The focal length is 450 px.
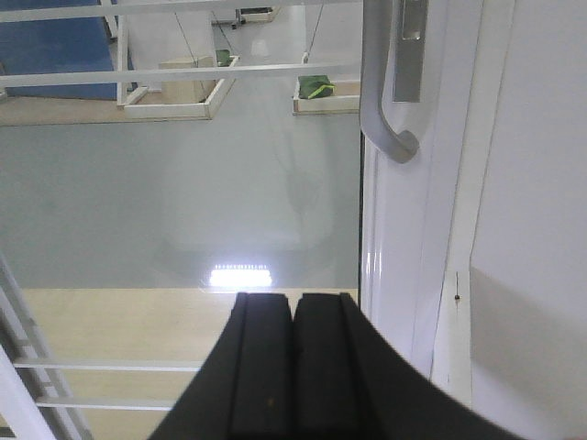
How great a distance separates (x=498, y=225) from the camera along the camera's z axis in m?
0.551

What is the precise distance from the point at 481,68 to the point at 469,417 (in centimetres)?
44.9

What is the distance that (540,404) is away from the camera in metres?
0.710

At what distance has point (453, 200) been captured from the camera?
53.3 centimetres

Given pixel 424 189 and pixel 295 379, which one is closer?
pixel 295 379

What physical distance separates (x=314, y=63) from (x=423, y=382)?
0.431 meters

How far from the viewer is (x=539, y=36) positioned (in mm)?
434

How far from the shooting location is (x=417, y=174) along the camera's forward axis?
20.33 inches

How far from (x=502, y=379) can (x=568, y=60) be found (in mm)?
474

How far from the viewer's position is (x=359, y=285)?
62.6 centimetres

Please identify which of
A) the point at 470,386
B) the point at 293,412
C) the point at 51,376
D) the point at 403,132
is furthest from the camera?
the point at 51,376

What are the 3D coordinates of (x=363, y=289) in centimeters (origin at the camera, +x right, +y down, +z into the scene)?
(9.4, 11.7, 61.2)

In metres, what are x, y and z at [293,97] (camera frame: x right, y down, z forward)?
(-0.001, -0.115, 0.497)

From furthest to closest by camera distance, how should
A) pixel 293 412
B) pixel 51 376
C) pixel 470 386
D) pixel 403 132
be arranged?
1. pixel 51 376
2. pixel 470 386
3. pixel 403 132
4. pixel 293 412

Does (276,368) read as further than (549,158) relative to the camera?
No

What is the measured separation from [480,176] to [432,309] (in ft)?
0.668

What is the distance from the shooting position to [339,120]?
0.511 metres

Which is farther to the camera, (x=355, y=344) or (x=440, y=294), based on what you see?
(x=440, y=294)

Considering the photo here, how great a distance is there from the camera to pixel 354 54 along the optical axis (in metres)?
0.470

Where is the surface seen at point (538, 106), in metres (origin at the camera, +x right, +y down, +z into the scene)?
(0.251, -0.098, 0.470)

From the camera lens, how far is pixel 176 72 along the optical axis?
487mm

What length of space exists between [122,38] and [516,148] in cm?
43.5

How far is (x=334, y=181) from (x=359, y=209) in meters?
0.050
